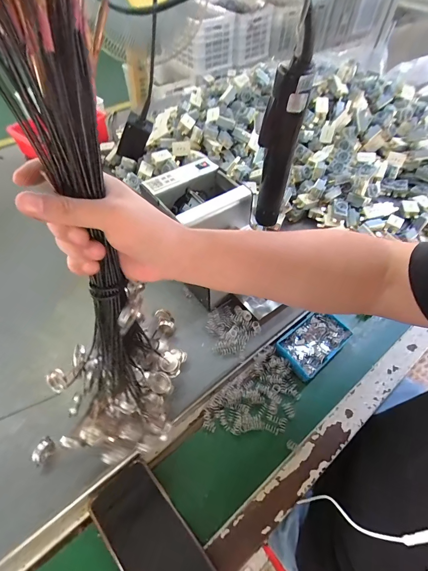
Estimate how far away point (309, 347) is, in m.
0.453
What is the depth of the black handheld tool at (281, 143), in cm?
35.5
